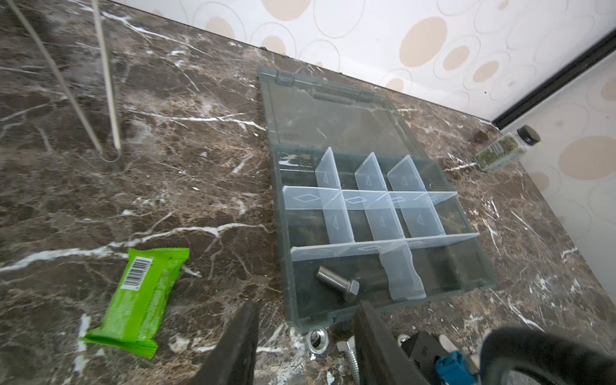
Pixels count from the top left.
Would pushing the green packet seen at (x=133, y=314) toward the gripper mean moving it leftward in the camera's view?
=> No.
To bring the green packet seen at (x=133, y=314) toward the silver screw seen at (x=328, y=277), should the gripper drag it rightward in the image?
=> Yes.
